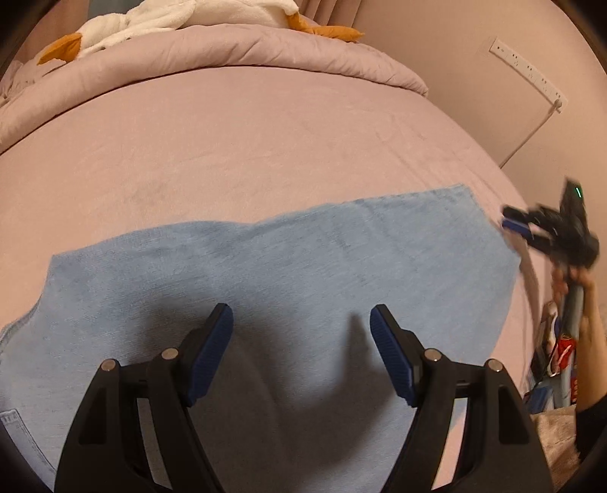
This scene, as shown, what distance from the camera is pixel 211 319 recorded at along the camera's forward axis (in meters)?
0.097

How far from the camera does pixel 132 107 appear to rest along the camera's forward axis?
20.2cm

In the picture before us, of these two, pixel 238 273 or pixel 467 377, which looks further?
pixel 238 273

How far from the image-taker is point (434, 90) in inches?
30.96

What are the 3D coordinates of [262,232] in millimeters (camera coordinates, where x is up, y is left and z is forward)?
(11, 27, 151)

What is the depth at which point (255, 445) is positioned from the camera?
0.286 ft

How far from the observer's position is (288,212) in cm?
17.7

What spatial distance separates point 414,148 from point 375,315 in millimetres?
298

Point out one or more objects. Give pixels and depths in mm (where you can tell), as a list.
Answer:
- rolled pink duvet (213, 57): 261 mm
- white power strip (527, 72)
- pink bed sheet (265, 151): 209 mm

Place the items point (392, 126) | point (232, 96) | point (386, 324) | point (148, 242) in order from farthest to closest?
point (392, 126) > point (232, 96) > point (148, 242) > point (386, 324)

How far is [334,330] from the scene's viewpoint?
131 millimetres

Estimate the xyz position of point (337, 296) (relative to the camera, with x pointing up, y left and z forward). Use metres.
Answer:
(-0.030, -0.021, 0.143)

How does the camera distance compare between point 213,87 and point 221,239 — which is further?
point 213,87

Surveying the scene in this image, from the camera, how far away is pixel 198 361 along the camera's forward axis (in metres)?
0.069

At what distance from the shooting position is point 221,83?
268 mm

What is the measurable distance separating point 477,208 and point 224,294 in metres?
0.331

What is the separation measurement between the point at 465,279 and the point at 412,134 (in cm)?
27.1
